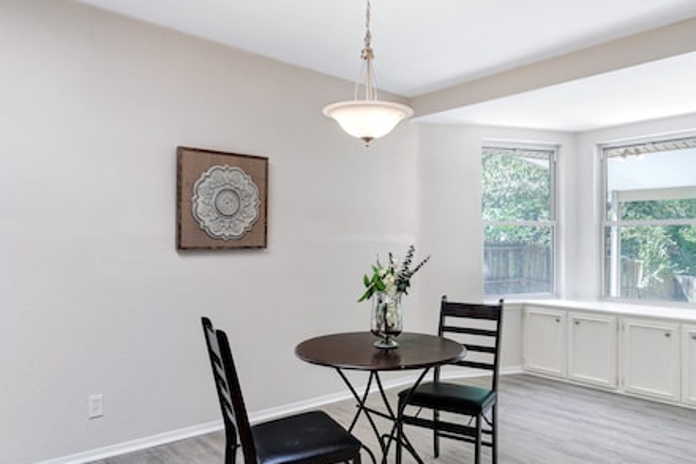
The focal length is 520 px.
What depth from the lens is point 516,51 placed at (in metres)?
3.53

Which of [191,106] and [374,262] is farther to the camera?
[374,262]

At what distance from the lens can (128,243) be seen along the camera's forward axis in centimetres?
304

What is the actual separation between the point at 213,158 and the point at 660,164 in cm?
388

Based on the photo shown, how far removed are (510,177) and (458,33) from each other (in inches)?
84.5

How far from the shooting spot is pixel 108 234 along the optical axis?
2966 mm

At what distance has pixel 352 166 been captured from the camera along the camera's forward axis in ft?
13.7

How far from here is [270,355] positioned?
3663 mm

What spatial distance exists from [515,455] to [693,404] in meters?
1.77

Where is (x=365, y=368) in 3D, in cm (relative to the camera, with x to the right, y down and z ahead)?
(7, 53, 204)

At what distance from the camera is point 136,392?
306cm

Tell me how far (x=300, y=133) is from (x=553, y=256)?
2.87 metres

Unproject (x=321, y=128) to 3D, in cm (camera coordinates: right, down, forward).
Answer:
(-20, -78, 399)

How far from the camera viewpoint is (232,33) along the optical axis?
3.28 meters

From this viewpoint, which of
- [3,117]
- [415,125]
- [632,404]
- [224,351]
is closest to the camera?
[224,351]

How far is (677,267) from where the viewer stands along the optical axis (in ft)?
14.7

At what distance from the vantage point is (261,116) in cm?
365

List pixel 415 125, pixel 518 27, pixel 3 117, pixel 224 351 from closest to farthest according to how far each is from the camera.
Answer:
pixel 224 351 → pixel 3 117 → pixel 518 27 → pixel 415 125

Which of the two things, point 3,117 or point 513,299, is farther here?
point 513,299

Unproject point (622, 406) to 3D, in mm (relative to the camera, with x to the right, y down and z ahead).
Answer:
(2043, 1299, 3853)

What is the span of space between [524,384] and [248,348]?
2390 mm

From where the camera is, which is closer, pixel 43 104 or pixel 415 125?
pixel 43 104

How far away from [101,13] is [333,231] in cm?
207
